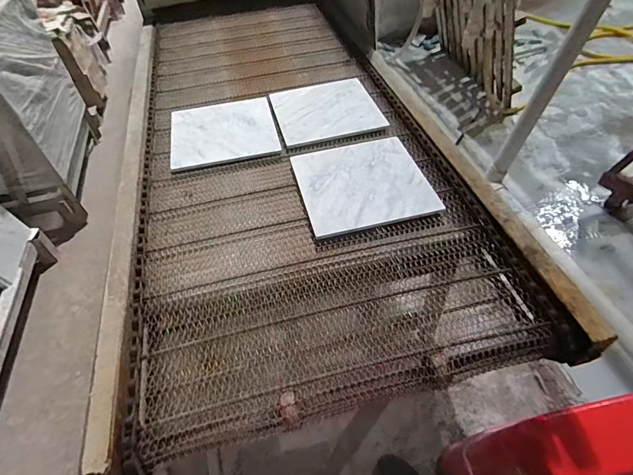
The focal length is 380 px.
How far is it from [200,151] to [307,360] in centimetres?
67.2

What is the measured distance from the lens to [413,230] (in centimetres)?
85.7

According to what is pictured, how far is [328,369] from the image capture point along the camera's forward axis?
649 millimetres

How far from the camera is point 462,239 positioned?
824mm

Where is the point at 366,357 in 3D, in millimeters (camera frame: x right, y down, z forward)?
(87, 208, 663)

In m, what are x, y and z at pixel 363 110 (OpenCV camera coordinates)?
(0.139, -0.377, 1.166)

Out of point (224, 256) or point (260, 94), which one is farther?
point (260, 94)

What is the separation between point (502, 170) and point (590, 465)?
4.298 ft

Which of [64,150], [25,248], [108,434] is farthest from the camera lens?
[64,150]

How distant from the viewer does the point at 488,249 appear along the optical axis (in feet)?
2.629

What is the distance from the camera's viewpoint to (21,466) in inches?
47.45

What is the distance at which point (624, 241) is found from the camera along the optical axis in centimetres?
163.1

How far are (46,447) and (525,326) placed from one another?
4.915ft

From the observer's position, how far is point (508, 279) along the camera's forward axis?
752 millimetres

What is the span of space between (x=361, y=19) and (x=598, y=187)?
1354mm

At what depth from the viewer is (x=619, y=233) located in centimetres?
165.3

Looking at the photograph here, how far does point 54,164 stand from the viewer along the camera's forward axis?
171.6cm

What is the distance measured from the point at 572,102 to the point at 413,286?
230.2cm

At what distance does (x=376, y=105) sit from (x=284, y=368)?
85.6 centimetres

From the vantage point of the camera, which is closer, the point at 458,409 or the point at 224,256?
the point at 224,256

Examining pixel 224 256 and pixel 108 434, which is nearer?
pixel 108 434

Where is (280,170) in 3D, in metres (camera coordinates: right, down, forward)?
(-0.095, -0.173, 1.012)

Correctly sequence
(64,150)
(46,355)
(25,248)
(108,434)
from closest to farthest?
(108,434) → (46,355) → (25,248) → (64,150)
